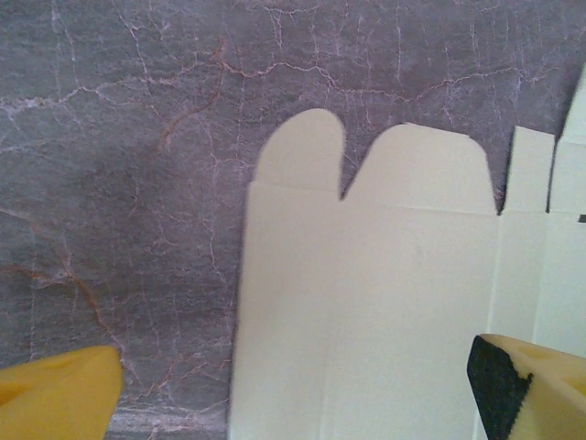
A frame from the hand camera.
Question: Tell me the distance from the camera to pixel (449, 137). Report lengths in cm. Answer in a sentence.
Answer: Its depth is about 17.3 centimetres.

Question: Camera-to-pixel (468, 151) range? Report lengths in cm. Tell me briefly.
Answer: About 17.9 centimetres from the camera.

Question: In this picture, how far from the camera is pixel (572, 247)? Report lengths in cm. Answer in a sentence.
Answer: It's roughly 22.3 centimetres from the lens.

